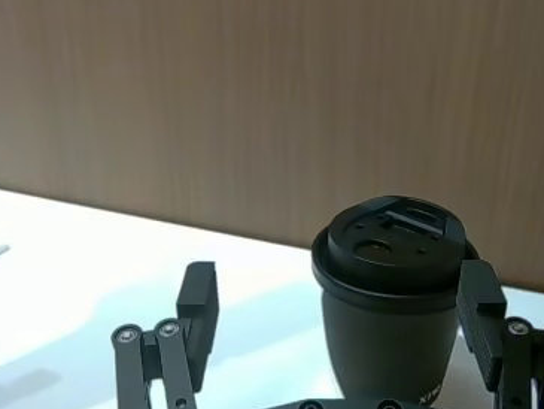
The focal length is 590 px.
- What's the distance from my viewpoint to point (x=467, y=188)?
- Point (x=467, y=188) lies at roughly 0.425 meters from the camera.
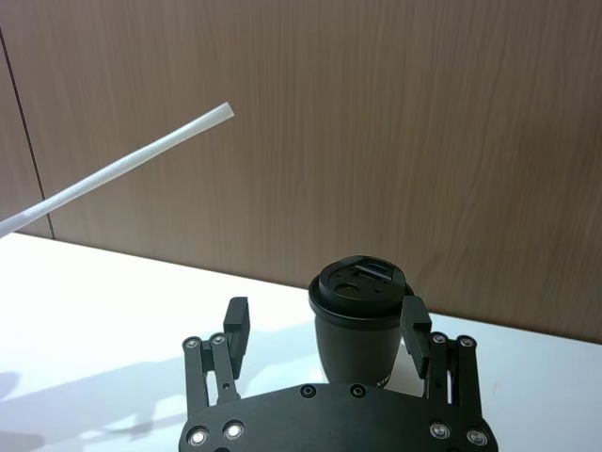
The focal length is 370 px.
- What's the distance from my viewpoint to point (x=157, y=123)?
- Point (x=157, y=123) lies at roughly 0.478 meters from the camera.
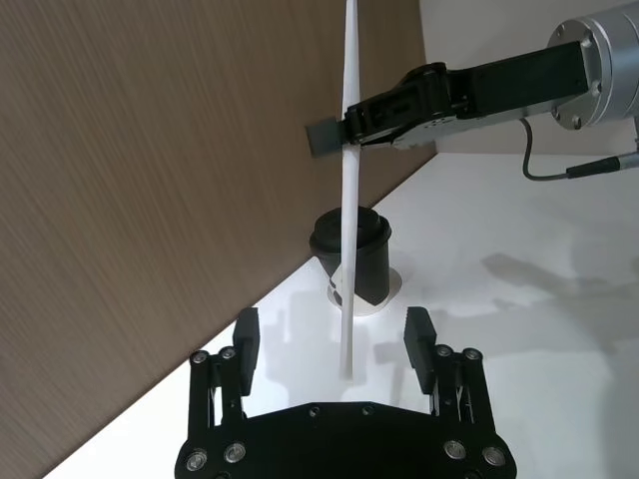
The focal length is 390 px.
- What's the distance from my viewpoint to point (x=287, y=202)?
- Point (x=287, y=202) lies at roughly 0.545 meters from the camera.
